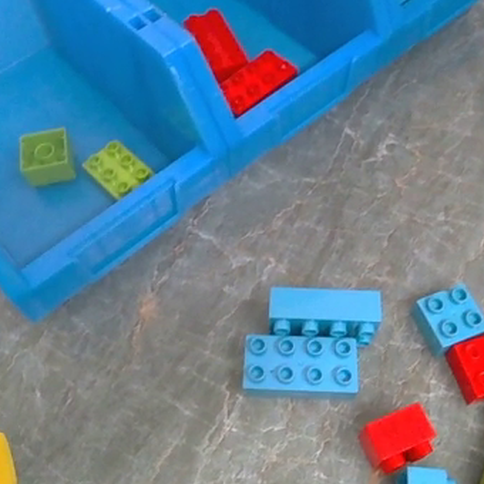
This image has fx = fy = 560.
In which direction, left or right, would the bin at (98, 237) travel across the frame if it were brought toward the middle?

right

If the bin at (98, 237) were pushed sideways toward the image's nearest edge, would it go left or right?

left

